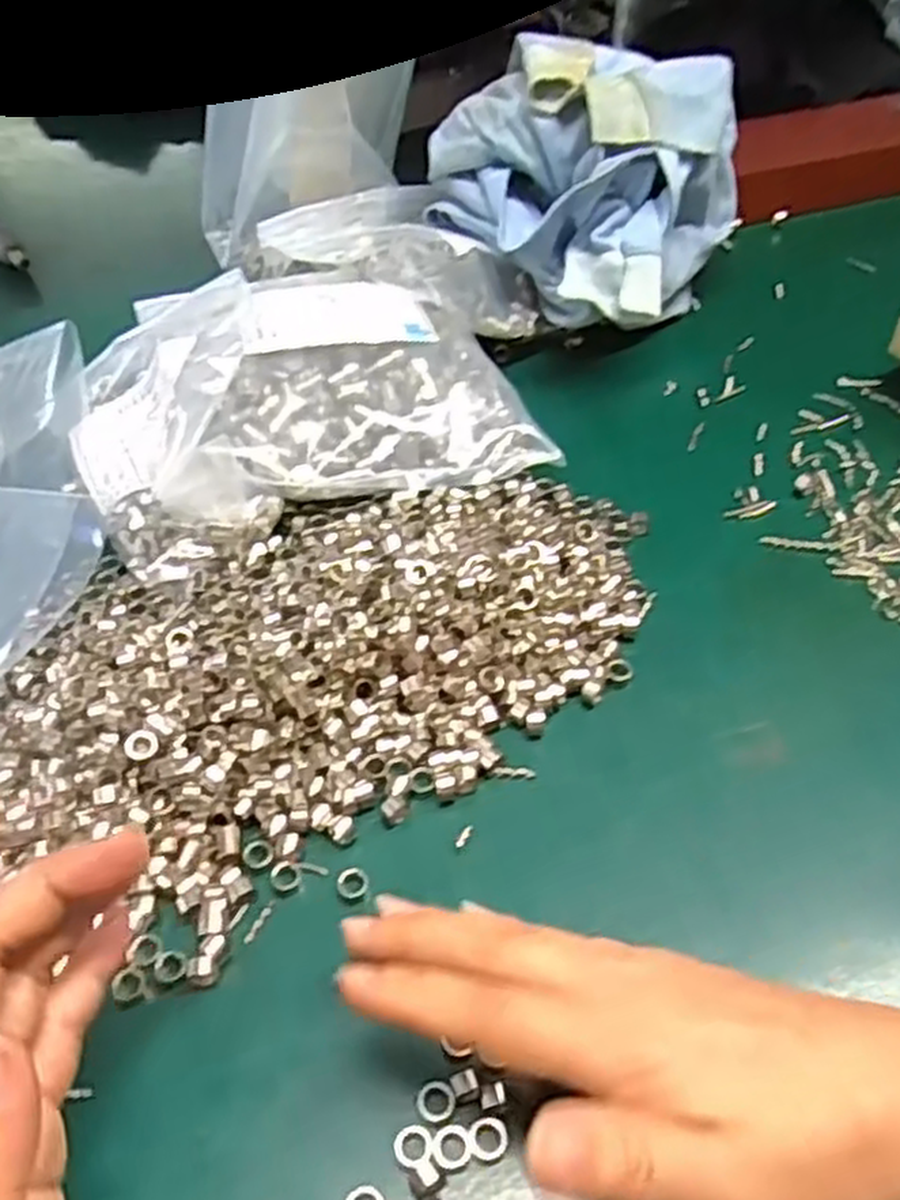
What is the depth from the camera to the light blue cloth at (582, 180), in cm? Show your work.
Edge pixels: (428, 180), (735, 180)
Real size parallel to the image plane ≈ 16.9 cm
Apparent size = 735 - 428 = 307 px
Focal length ≈ 940 px
Distance from the camera = focal length × real size / apparent size = 940 × 16.9 / 307 = 51.7 cm
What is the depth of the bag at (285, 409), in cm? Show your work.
Edge pixels: (76, 468), (478, 340)
Real size parallel to the image plane ≈ 20.5 cm
Apparent size = √((478 - 76)² + (468 - 340)²) = 422 px
Distance from the camera = focal length × real size / apparent size = 940 × 20.5 / 422 = 45.7 cm
